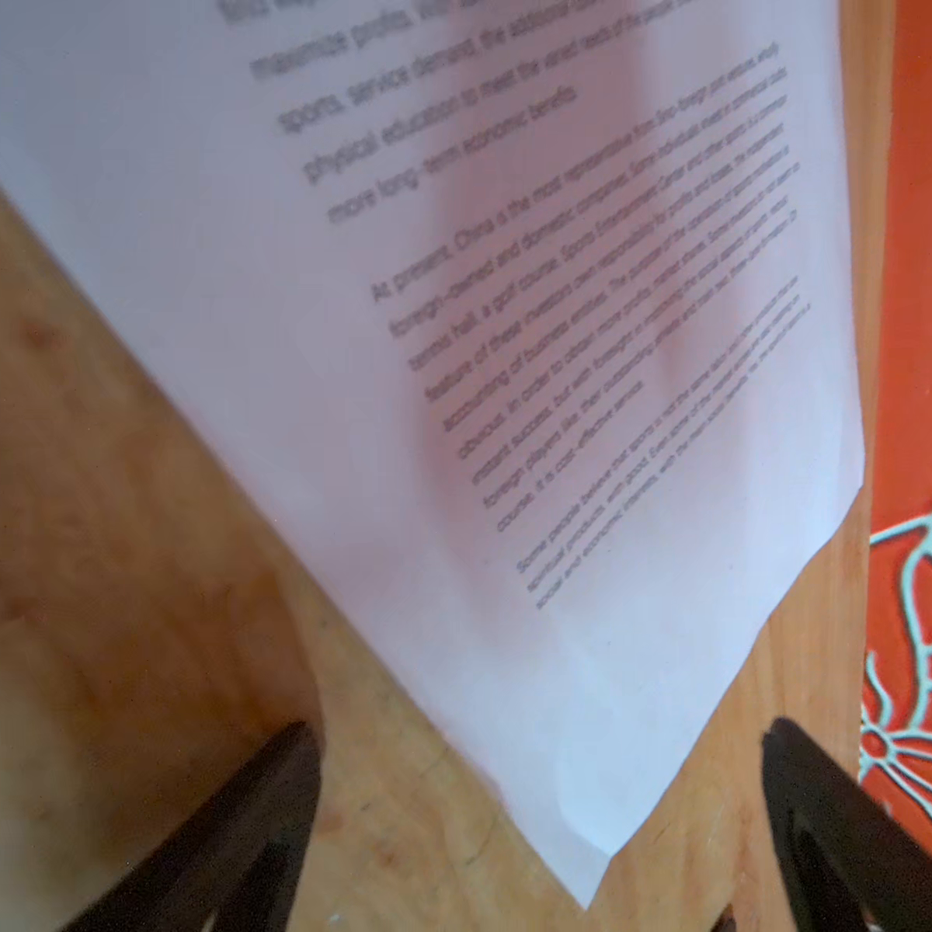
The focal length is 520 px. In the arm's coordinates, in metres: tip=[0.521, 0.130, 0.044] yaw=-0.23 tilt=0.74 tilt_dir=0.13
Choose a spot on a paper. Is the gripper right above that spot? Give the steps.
Paper: at (457, 244)
Spot straight below the gripper: (448, 673)
Gap right in the picture ~ 0.005 m
Gap up in the picture ~ 0.083 m
Picture right, in the arm's axes = (cos(yaw), sin(yaw)) = (cos(-0.23), sin(-0.23)) = (0.974, -0.228)
Picture up, in the arm's axes = (-sin(yaw), cos(yaw)) = (0.228, 0.974)
Move = gap right * picture right + gap up * picture up = 0.005 * (0.974, -0.228) + 0.083 * (0.228, 0.974) = (0.024, 0.080) m
Target = tip + move = (0.521, 0.130) + (0.024, 0.080) = (0.545, 0.210) m
Length of the move = sqrt(0.024**2 + 0.080**2) = 0.084 m
Lined up (within 0.02 m)? 0.084 >= 0.02, so no
